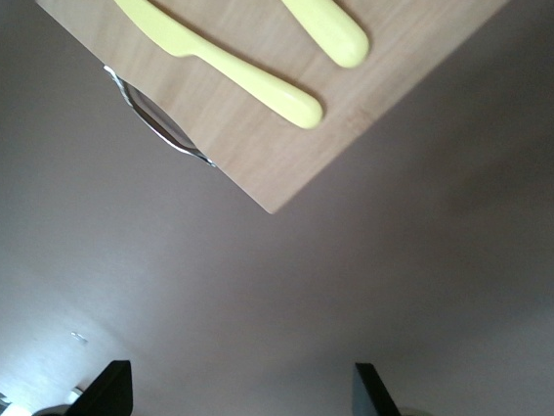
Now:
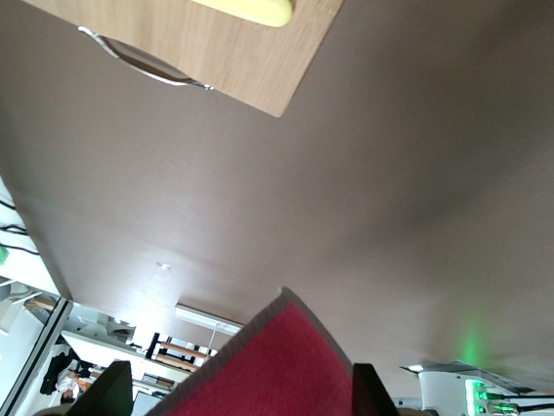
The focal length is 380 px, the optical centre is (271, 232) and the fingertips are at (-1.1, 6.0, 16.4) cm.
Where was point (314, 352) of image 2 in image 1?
out of view
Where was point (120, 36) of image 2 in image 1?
[143, 88]
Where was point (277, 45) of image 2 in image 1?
[294, 145]
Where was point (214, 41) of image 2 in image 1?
[235, 122]
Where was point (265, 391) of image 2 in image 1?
out of view
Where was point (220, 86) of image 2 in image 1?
[223, 165]
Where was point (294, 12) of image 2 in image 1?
[323, 120]
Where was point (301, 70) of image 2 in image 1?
[308, 176]
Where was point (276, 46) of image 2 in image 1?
[293, 145]
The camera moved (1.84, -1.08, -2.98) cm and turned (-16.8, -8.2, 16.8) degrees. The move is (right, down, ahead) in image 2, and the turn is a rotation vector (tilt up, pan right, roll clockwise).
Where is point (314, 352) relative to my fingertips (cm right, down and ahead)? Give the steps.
Match in image 1: out of view, so can't triangulate
Estimated depth ≈ 21.8 cm
Right of the camera = (x − centre x) × depth ÷ focal length = (314 − 271) × 21.8 ÷ 380 = 2.5 cm
Down from the camera = (y − centre y) × depth ÷ focal length = (352 − 232) × 21.8 ÷ 380 = 6.9 cm
Offset = (right, down, depth) − fingertips = (2.5, 6.9, 21.8) − (-1.1, 6.0, 16.4) = (3.6, 0.9, 5.4) cm
Between the fingers? no
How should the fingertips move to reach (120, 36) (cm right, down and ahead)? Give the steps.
Match in image 1: (143, 88)
Lens distortion: small
Corrected for the turn = (143, 88) rotated by (16.8, 8.2, -16.8) degrees = (130, -3)
Shift in y = -3 − 36 = -39 px
Pixels from centre = -3 − 232 = -235 px
Depth = (focal length × move down − pixels from centre × move ahead) ÷ shift = (380 × (-1.08) − (-235) × (-2.98)) ÷ (-39) = (-410.4 − 700.3) ÷ (-39) = -1110.7 ÷ (-39) = 28.5 cm
Right of the camera ≈ -11.4 cm
Down from the camera ≈ -14.9 cm
Offset = (right, down, depth) − fingertips = (-11.4, -14.9, 28.5) − (-1.1, 6.0, 16.4) = (-10.3, -20.9, 12.1) cm
Between the fingers? no
